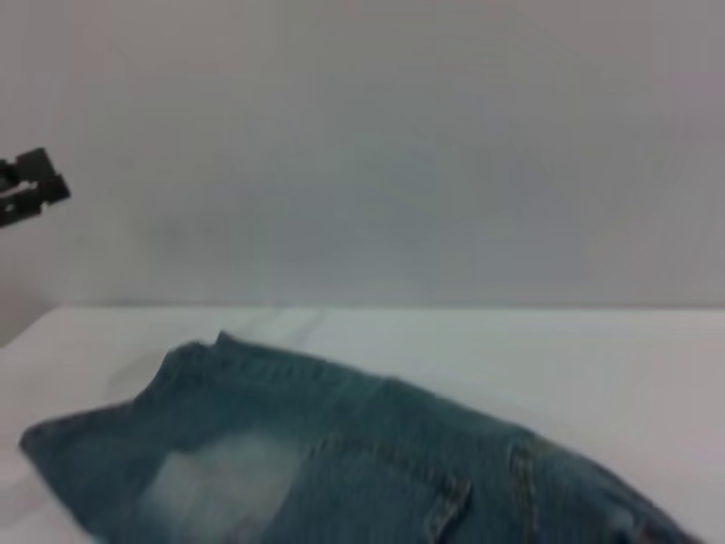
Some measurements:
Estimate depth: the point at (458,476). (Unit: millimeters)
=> About 362 mm.
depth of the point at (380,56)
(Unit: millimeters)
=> About 423 mm.
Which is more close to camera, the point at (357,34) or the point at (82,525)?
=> The point at (357,34).
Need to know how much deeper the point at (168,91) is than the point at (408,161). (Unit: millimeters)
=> About 72 mm.
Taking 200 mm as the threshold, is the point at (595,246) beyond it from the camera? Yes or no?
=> Yes.
